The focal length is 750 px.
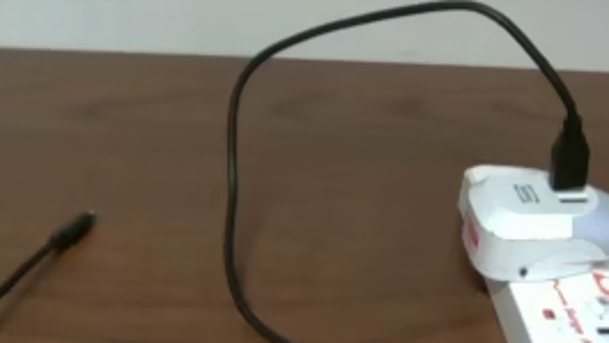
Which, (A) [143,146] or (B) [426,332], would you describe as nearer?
(B) [426,332]

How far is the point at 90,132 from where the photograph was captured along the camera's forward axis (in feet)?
1.630

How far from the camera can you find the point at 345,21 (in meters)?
0.590

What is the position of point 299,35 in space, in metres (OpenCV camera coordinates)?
(-0.003, -0.107, 0.595)

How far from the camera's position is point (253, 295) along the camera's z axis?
1.192ft

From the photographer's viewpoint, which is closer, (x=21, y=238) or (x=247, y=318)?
(x=247, y=318)

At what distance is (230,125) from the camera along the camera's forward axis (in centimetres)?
50.6

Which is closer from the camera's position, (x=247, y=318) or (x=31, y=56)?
(x=247, y=318)

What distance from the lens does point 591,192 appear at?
34.3 cm

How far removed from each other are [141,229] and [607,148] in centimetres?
31.4

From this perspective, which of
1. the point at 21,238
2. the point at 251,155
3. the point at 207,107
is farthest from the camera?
the point at 207,107

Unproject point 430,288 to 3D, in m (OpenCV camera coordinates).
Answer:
(0.064, 0.059, 0.369)

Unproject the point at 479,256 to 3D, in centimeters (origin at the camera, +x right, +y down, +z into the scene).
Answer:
(8.2, 4.0, 34.6)

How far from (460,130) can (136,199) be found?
0.226 meters

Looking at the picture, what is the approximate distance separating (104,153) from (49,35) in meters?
0.175

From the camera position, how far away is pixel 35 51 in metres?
0.605

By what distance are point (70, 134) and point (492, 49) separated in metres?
0.336

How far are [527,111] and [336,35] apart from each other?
16.3cm

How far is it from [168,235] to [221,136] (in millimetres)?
111

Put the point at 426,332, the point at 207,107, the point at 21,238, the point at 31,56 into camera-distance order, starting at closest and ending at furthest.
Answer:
the point at 426,332, the point at 21,238, the point at 207,107, the point at 31,56

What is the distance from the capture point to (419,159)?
1.578ft

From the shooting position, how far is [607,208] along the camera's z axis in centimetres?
33.6

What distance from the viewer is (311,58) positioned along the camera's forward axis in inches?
24.13
